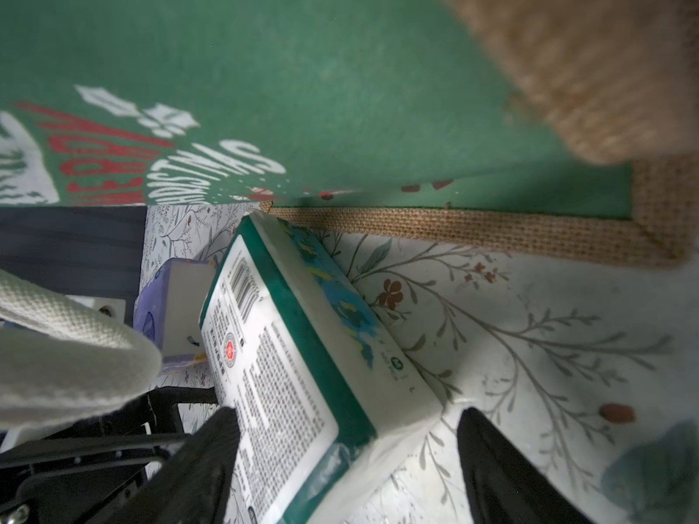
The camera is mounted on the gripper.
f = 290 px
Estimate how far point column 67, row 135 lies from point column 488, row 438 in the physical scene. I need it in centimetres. 12.4 cm
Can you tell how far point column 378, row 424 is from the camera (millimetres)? 100 mm
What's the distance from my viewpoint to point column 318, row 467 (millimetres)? 102 mm
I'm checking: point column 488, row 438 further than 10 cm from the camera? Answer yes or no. no
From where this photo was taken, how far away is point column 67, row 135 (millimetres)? 67 mm
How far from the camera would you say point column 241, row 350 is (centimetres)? 15.1 cm
